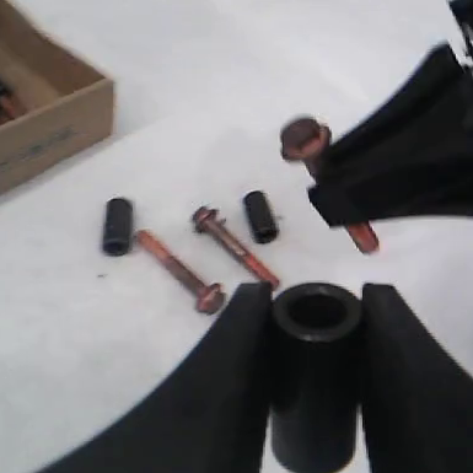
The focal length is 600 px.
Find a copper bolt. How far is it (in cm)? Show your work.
Position in the image: (204, 219)
Edges: (195, 211), (270, 270)
Apparent size = √((270 - 195)² + (270 - 211)²) = 95 px
Real size ≈ 6.2 cm
Distance = focal length · real size / apparent size = 600 · 6.2 / 95 = 39.2 cm
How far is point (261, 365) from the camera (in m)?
0.10
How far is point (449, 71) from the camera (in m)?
0.23
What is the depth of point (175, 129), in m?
0.47
